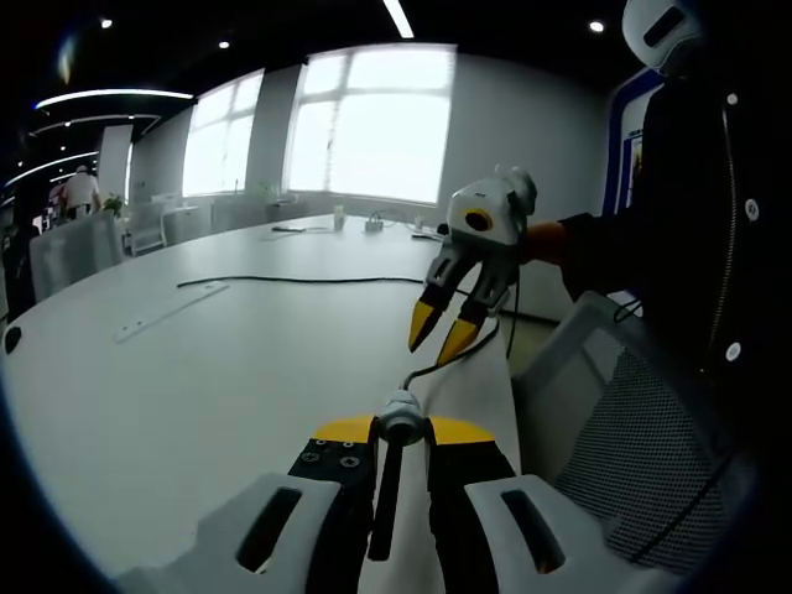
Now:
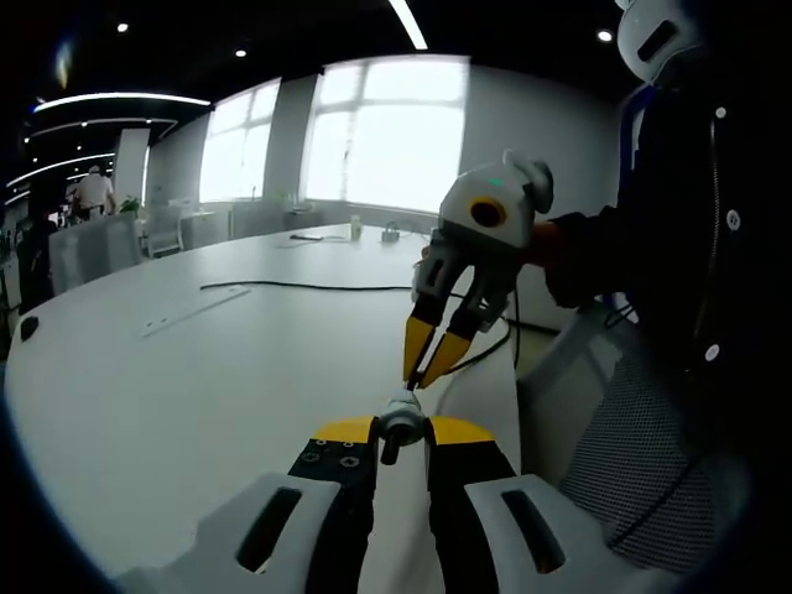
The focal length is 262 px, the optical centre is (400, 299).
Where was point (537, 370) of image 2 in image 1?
[534, 365]
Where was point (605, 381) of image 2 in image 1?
[602, 376]
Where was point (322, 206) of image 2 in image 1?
[305, 197]
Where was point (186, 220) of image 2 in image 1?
[169, 216]
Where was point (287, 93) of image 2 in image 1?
[270, 84]
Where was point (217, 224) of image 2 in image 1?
[200, 218]
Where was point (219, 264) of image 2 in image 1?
[202, 259]
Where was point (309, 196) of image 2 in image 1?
[292, 187]
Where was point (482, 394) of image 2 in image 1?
[476, 391]
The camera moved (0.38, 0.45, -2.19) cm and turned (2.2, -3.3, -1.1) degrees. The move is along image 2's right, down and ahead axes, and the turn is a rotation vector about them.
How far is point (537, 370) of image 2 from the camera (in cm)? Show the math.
Same point in image 1: (534, 365)
Lens distortion: too large to triangulate
Depth ≈ 32.9 cm
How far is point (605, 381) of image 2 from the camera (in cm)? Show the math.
Same point in image 1: (602, 376)
Lens distortion: too large to triangulate
Depth ≈ 20.7 cm
